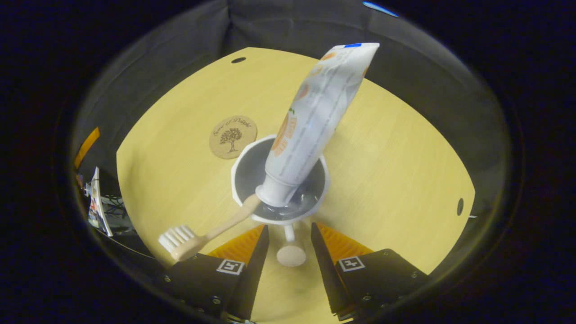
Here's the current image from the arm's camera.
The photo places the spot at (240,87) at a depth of 30.7 cm.
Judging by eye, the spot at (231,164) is 23.9 cm from the camera.
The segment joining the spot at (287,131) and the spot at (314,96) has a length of 3.1 cm.
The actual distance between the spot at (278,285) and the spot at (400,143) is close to 36.6 cm.
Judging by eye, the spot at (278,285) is 16.6 cm from the camera.
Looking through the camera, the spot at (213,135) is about 26.2 cm away.
